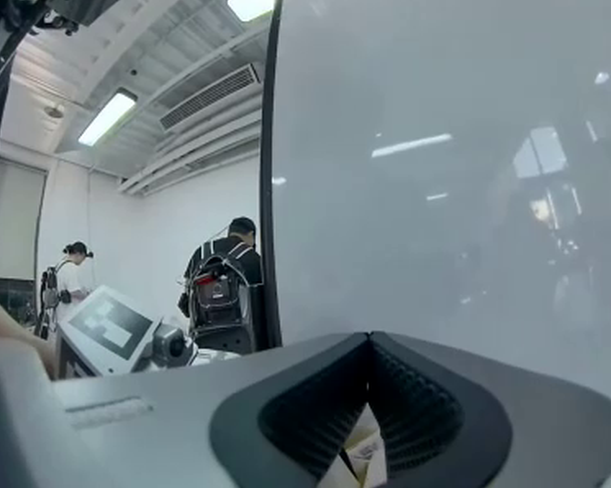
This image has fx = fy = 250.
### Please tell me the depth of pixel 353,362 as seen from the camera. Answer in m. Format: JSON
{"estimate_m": 0.090}

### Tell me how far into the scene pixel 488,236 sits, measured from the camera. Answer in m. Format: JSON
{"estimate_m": 0.202}

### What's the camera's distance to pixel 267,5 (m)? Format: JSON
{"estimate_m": 1.013}

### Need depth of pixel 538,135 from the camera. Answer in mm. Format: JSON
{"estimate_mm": 170}

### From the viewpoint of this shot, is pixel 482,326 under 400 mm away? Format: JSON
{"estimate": true}

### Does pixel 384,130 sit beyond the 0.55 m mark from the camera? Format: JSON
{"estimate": false}

